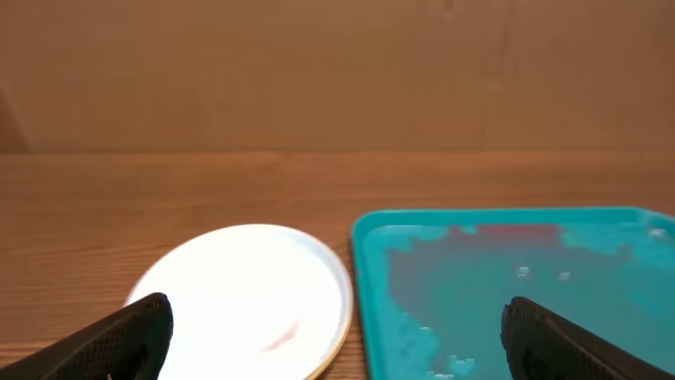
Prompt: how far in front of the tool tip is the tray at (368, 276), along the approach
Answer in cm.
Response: Roughly 19.7 cm ahead of the tips.

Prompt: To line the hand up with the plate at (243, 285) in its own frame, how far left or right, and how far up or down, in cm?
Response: Go 8.9 cm left and 14.5 cm down.

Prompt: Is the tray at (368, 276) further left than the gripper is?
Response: Nope.

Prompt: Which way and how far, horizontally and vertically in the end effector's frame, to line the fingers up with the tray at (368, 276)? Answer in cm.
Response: Shift 2.9 cm right and 15.2 cm down.

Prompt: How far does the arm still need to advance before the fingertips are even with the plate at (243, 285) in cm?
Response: 17.5 cm.

